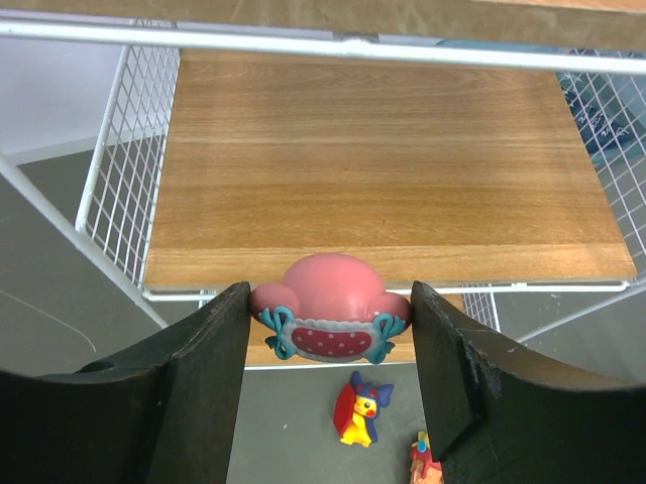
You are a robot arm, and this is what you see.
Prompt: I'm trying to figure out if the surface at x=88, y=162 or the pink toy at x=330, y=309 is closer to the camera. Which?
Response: pink toy at x=330, y=309

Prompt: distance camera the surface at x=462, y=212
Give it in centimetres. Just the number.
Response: 24.7

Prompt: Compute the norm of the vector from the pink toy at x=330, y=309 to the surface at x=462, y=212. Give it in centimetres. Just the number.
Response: 15.2

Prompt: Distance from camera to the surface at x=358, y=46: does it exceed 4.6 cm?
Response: Yep

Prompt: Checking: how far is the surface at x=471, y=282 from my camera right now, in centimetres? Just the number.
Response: 23.2

